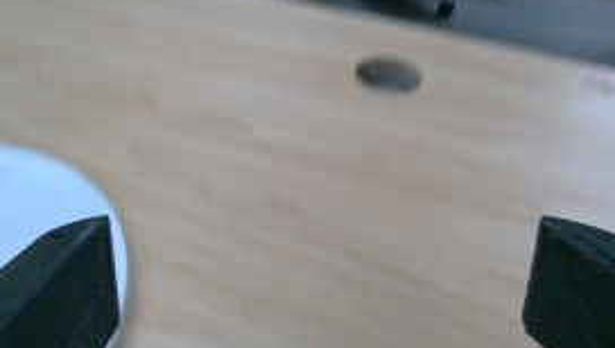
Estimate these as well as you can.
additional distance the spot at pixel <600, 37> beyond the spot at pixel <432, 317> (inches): 61.3
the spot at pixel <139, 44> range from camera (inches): 15.1
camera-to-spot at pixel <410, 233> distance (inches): 10.1
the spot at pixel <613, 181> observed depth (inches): 11.8
